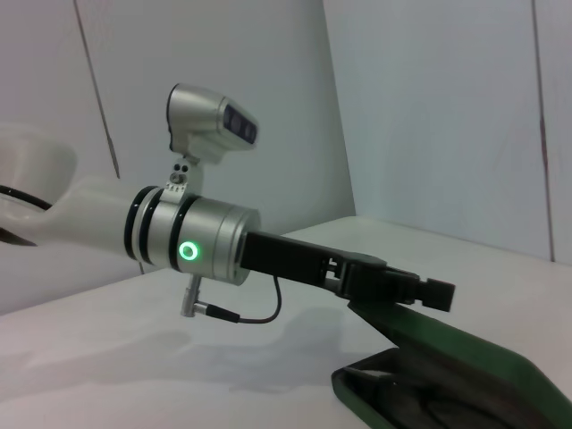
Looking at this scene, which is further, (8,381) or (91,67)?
(91,67)

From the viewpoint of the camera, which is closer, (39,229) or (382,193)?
(39,229)

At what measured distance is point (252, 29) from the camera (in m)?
0.802

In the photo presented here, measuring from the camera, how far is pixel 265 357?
492mm

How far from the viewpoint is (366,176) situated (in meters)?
0.857

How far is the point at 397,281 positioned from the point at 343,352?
0.497ft

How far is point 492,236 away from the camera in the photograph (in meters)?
0.652

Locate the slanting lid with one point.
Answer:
[465,366]

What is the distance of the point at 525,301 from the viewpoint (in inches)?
20.55

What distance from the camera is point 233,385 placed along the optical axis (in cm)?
45.3

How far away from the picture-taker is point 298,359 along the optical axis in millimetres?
477

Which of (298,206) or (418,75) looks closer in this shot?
(418,75)

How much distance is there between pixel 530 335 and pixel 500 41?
29.0cm

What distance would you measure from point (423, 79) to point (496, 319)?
1.037ft

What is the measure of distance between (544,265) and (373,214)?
0.323m

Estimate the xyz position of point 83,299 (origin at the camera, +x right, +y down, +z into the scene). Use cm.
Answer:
(-27.4, 11.0, 71.7)

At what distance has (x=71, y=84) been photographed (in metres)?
0.699

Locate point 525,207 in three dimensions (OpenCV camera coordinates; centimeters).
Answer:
(25.2, -0.9, 58.8)
